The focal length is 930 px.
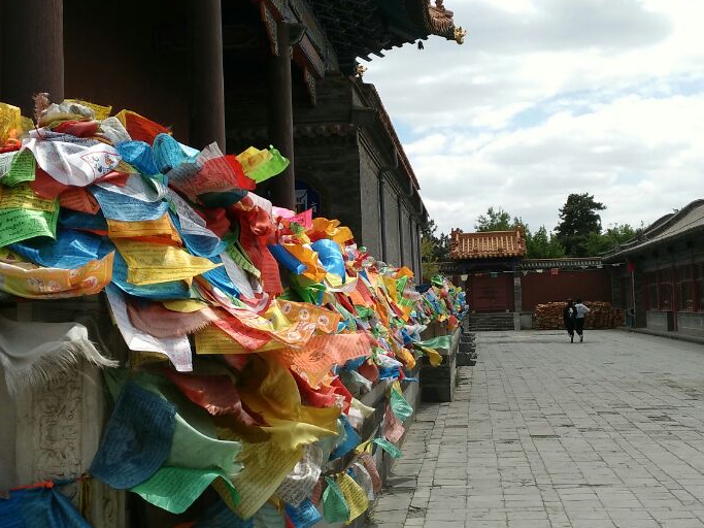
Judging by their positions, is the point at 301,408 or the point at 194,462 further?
the point at 301,408

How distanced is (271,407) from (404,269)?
752 centimetres

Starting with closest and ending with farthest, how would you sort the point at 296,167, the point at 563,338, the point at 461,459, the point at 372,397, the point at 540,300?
1. the point at 372,397
2. the point at 461,459
3. the point at 296,167
4. the point at 563,338
5. the point at 540,300

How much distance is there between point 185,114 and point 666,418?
24.2ft

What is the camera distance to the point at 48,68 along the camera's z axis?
4.79m

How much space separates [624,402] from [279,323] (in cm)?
1017

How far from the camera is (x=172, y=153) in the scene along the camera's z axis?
8.67 ft

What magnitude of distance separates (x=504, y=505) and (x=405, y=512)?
2.24ft

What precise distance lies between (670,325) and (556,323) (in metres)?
7.96

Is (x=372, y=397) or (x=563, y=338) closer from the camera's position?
(x=372, y=397)

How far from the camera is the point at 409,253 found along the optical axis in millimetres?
24137

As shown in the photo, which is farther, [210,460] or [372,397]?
[372,397]

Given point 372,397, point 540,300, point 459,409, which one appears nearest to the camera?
point 372,397

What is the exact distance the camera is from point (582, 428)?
984 centimetres

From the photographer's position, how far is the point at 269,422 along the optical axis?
266cm

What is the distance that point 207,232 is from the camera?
2.74 metres

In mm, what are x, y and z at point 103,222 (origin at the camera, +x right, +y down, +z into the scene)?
(-638, -108, 2410)

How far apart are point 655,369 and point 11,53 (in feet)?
49.3

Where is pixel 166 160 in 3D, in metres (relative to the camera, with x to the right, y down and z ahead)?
(-0.52, -0.29, 2.63)

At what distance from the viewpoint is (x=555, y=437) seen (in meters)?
9.27

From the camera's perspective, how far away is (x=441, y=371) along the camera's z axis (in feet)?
41.2

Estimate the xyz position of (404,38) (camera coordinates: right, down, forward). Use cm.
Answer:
(85, -362, 1471)

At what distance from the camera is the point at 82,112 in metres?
2.69
